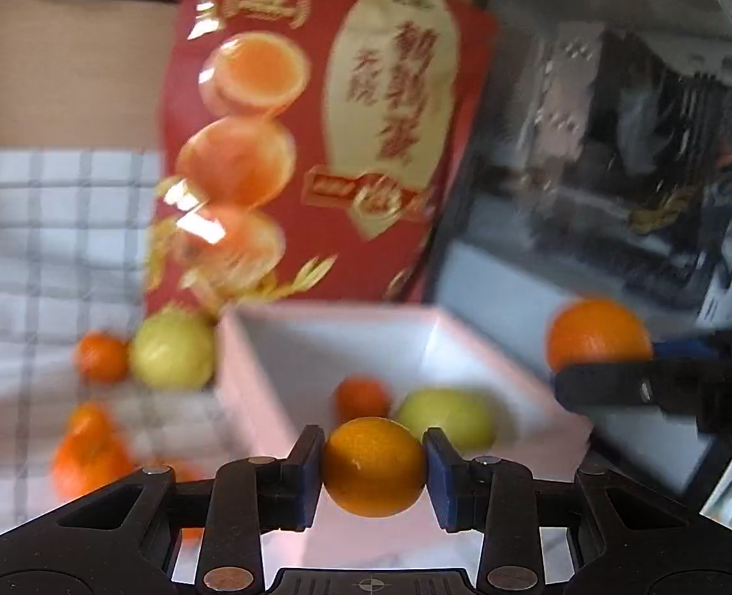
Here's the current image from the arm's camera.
estimated depth of the point at (543, 199) - 0.451 m
the point at (138, 241) observed depth - 0.414 m
the point at (393, 471) camera distance - 0.125 m
the point at (220, 541) depth (from camera) - 0.067 m
camera range to the point at (411, 44) - 0.364 m
closer one (the point at (84, 479), the point at (505, 100)) - the point at (84, 479)
distance between the point at (84, 479) and the point at (138, 241) - 0.265 m
